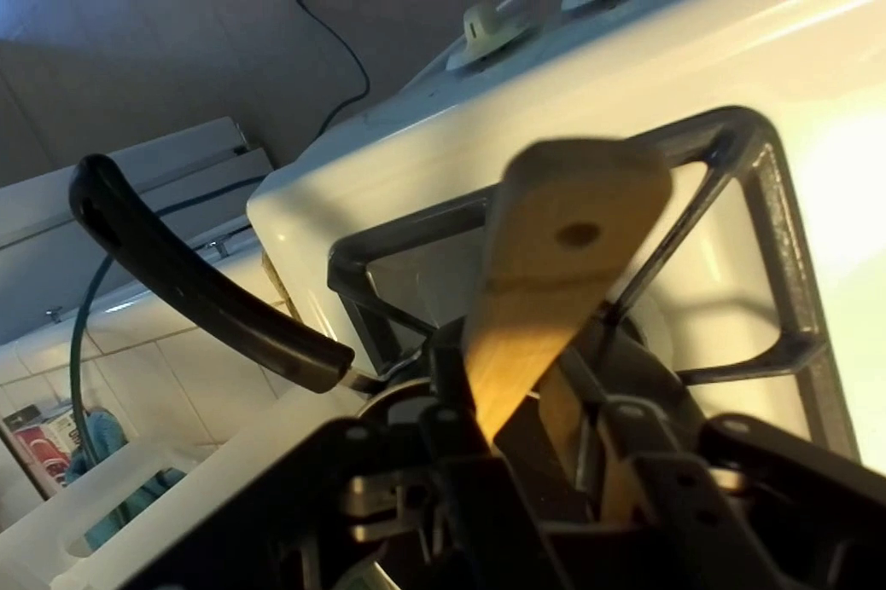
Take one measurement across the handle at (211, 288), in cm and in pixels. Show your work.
True size ≈ 15.2 cm
Edges: (73, 179), (334, 385)
Apparent size = √((334 - 73)² + (385 - 179)²) = 333 px
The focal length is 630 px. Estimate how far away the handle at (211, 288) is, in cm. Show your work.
Depth = focal length × true size / apparent size = 630 × 15.2 / 333 = 28.8 cm
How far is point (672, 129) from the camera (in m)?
0.286
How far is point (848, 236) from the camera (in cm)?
28.0
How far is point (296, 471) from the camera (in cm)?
10.8
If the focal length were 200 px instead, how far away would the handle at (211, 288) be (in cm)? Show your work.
Depth = focal length × true size / apparent size = 200 × 15.2 / 333 = 9.1 cm
